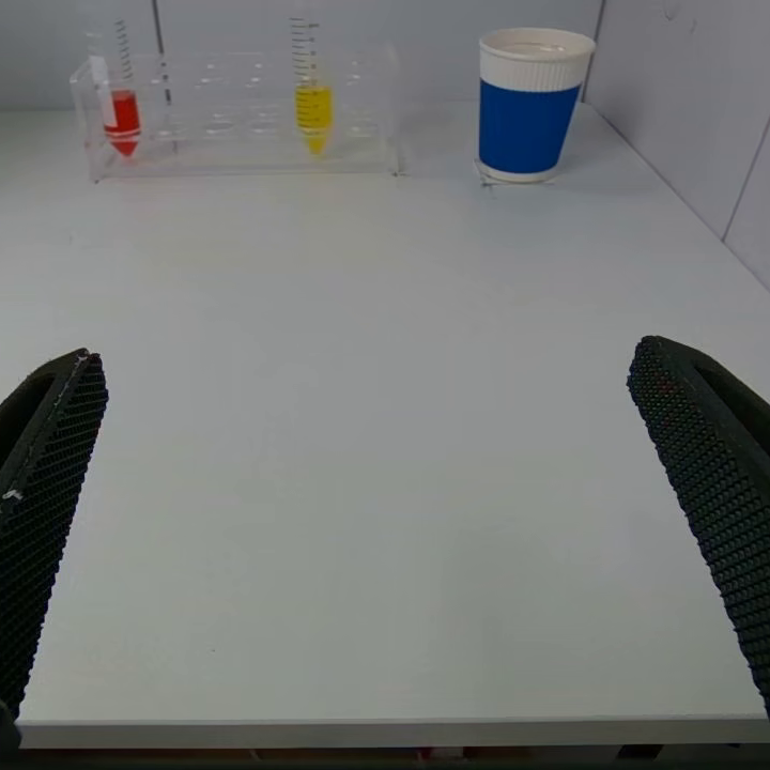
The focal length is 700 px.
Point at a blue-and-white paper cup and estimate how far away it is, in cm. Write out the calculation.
Location: (535, 60)
Opposite edges: (481, 104), (575, 105)
Span in pixels = √((575 − 481)² + (105 − 104)²) = 94 px
Real span ≈ 6.3 cm
Depth = focal length × real span ÷ span in pixels = 700 × 6.3 ÷ 94 = 46.9 cm
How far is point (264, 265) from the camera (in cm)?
42.6
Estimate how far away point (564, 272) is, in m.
0.414
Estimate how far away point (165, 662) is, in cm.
22.8
